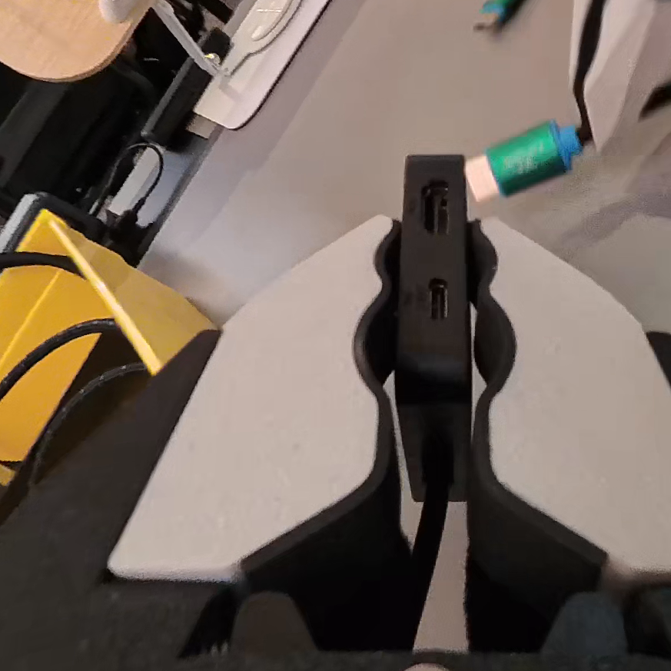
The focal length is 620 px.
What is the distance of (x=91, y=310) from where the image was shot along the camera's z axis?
1.498 ft

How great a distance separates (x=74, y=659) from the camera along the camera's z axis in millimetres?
63

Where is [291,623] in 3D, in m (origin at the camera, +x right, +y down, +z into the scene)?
(-0.003, 0.026, 0.062)

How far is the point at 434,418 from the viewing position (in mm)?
112

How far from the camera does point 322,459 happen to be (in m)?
0.077

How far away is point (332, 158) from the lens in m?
0.391

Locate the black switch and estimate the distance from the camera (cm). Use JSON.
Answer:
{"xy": [435, 302], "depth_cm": 11.1}

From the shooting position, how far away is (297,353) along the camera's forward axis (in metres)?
0.093

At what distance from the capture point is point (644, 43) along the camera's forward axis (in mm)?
152

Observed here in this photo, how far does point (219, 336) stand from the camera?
0.098 meters
